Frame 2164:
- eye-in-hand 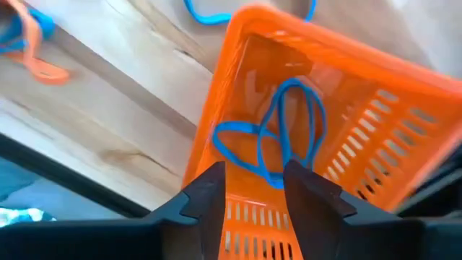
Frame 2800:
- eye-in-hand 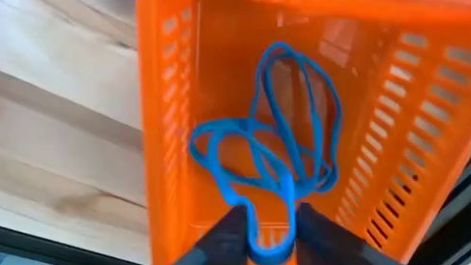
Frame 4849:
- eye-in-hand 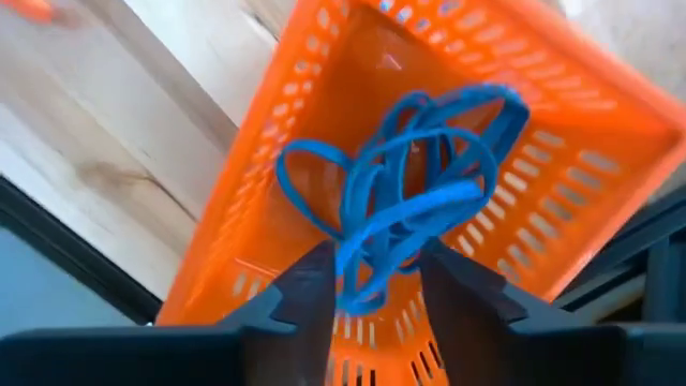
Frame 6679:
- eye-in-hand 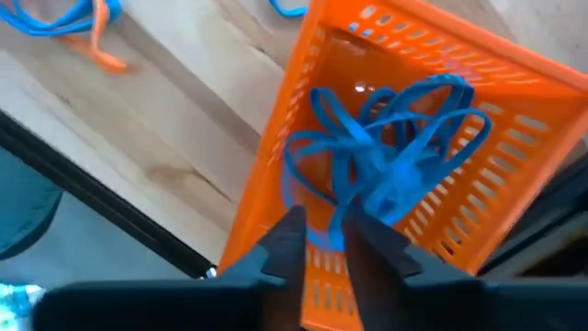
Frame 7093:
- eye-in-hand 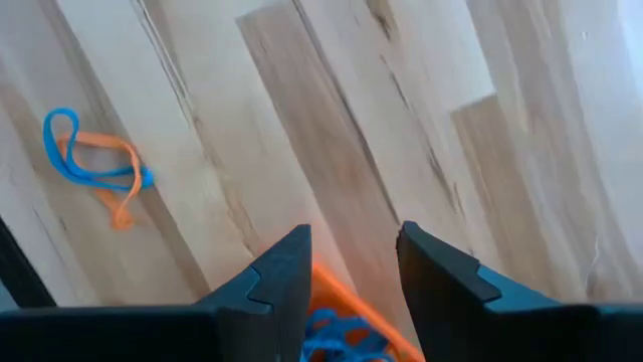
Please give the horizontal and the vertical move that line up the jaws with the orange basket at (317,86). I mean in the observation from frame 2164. 4.1 cm right, then 2.9 cm up
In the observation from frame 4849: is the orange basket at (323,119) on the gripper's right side no
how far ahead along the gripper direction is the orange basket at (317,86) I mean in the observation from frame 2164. approx. 5.3 cm
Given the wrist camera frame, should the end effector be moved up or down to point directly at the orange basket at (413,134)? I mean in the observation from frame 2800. up
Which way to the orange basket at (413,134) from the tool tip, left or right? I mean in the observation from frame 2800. right
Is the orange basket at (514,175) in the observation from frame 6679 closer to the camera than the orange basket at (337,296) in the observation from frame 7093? yes
